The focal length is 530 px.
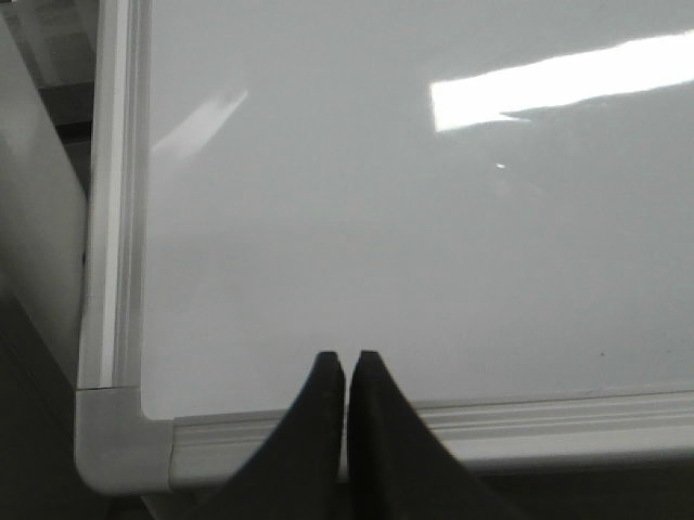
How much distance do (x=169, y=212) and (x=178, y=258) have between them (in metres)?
0.017

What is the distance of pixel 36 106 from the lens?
0.164 m

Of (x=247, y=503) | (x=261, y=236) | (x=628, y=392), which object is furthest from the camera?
(x=261, y=236)

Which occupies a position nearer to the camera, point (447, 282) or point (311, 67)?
point (447, 282)

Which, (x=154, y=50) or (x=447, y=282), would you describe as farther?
(x=154, y=50)

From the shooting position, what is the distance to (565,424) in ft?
0.479

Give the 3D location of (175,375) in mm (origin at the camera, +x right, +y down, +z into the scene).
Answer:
(-52, 41, 162)

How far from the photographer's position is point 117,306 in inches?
6.55

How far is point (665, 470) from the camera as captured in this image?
0.141 m

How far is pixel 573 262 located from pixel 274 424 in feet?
0.326

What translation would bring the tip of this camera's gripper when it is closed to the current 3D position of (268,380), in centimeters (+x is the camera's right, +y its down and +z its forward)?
(-2.3, 0.9, 4.3)

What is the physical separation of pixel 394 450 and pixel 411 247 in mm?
96

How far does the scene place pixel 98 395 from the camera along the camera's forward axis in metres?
0.158

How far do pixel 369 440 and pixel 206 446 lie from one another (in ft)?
0.302

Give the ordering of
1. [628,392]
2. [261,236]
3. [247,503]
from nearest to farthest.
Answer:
[247,503] → [628,392] → [261,236]

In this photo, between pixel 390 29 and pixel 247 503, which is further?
pixel 390 29

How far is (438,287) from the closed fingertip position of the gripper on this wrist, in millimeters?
57

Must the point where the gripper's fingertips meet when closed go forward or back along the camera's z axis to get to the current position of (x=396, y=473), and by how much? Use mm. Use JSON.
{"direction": "back", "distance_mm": 46}

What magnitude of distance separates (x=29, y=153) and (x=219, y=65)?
7.3cm

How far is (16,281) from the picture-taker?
15.6 centimetres

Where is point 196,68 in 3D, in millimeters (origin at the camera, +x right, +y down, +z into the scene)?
(-56, -63, 199)

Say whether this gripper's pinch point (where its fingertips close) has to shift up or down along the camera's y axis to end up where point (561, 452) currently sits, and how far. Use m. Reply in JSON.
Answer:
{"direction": "down", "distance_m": 0.023}

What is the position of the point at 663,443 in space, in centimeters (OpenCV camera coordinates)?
(8.2, 5.3, 14.0)

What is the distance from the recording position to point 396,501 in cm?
6.4

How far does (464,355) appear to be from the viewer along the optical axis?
0.155 metres

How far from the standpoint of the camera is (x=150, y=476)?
151 mm

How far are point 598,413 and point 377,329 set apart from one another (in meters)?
0.064
